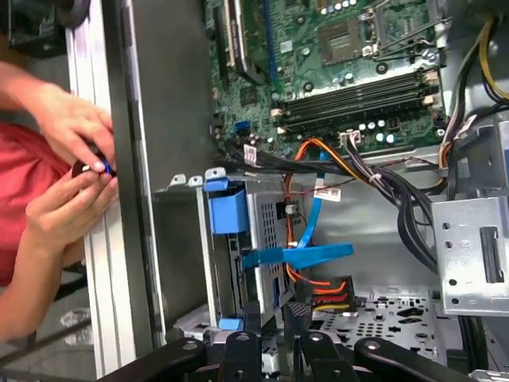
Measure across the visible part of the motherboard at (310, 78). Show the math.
Actual span ≈ 24.9 cm
Edges: (212, 78), (439, 78)
Apparent span = 439 − 212 = 227 px
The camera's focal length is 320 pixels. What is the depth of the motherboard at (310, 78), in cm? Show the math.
Distance from the camera = focal length × actual span / apparent span = 320 × 24.9 / 227 = 35.1 cm
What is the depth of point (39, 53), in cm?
182.6
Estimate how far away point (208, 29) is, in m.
0.390
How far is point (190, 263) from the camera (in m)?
0.314
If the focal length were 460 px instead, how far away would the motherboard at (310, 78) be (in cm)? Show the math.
Distance from the camera = focal length × actual span / apparent span = 460 × 24.9 / 227 = 50.5 cm
